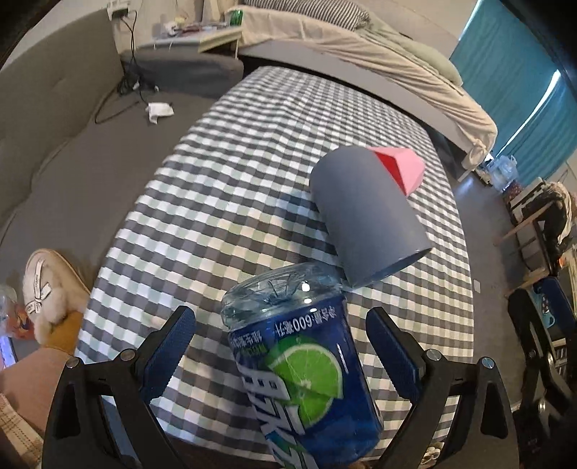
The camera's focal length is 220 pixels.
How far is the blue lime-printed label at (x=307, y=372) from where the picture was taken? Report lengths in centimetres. 8.1 cm
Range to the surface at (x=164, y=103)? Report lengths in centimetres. 54.8 cm
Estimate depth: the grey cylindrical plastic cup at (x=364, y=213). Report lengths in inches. 5.4 in
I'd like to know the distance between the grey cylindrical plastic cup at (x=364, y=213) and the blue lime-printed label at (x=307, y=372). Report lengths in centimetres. 10.2 cm
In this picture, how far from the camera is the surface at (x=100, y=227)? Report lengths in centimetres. 35.6 cm
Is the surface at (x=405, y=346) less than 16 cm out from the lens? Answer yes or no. yes
